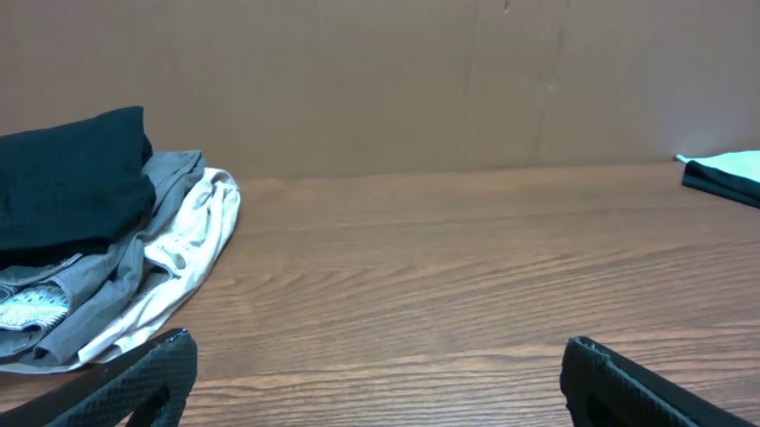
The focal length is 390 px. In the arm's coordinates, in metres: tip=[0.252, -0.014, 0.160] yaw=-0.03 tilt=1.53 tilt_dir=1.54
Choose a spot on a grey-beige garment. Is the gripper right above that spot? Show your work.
Grey-beige garment: pixel (99, 282)
Spot straight below the gripper: below the picture
Gap right in the picture ≈ -0.219 m
Gap up in the picture ≈ 0.171 m
Picture right, in the arm's axes = (cos(yaw), sin(yaw)) = (cos(-0.03), sin(-0.03)) = (1.000, -0.030)
Picture up, in the arm's axes = (-sin(yaw), cos(yaw)) = (0.030, 1.000)
Move = gap right · picture right + gap up · picture up = -0.219 · (1.000, -0.030) + 0.171 · (0.030, 1.000) = (-0.214, 0.178) m
Target = tip + move = (0.252, -0.014) + (-0.214, 0.178) = (0.038, 0.164) m
Distance to move = √((-0.214)² + 0.178²) = 0.278 m
Lined up (within 0.02 m)? 0.278 ≥ 0.02, so no
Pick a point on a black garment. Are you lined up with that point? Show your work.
Black garment: pixel (77, 191)
Spot straight below the gripper: below the picture
Gap right in the picture ≈ -0.256 m
Gap up in the picture ≈ 0.226 m
Picture right, in the arm's axes = (cos(yaw), sin(yaw)) = (cos(-0.03), sin(-0.03)) = (1.000, -0.030)
Picture up, in the arm's axes = (-sin(yaw), cos(yaw)) = (0.030, 1.000)
Move = gap right · picture right + gap up · picture up = -0.256 · (1.000, -0.030) + 0.226 · (0.030, 1.000) = (-0.249, 0.234) m
Target = tip + move = (0.252, -0.014) + (-0.249, 0.234) = (0.003, 0.220) m
Distance to move = √((-0.249)² + 0.234²) = 0.342 m
Lined up (within 0.02 m)? 0.342 ≥ 0.02, so no
